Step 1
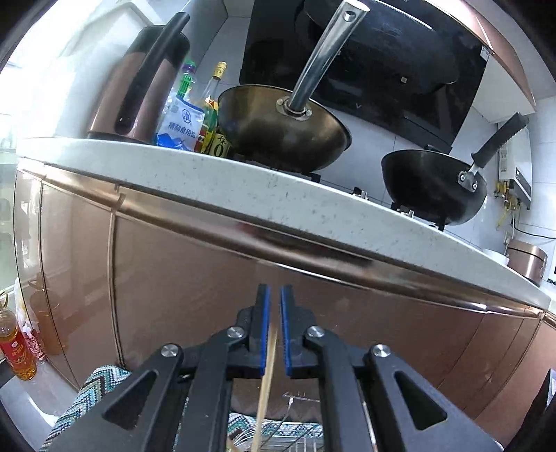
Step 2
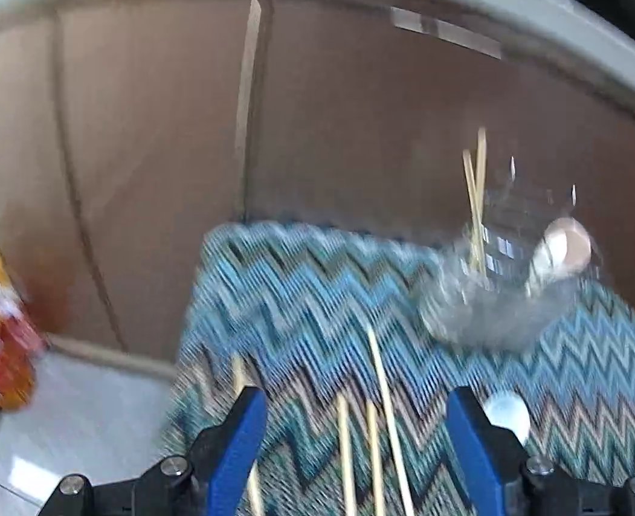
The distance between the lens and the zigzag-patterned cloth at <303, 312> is 35 cm.
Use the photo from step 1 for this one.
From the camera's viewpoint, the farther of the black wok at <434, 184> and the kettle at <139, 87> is the black wok.
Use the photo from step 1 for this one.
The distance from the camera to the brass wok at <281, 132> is 37 cm.
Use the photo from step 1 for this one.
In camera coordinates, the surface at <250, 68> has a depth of 60 cm.
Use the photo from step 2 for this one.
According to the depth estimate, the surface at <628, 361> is 33 cm from the camera.
